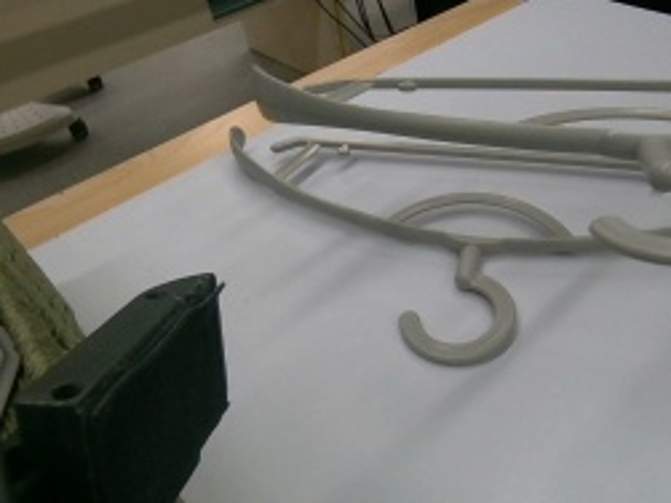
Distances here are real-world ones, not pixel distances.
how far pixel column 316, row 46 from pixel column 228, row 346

It comes to 167.5 cm.

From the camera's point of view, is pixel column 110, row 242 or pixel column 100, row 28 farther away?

It would be pixel column 100, row 28.

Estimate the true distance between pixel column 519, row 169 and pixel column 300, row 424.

Looks like 24.4 cm.

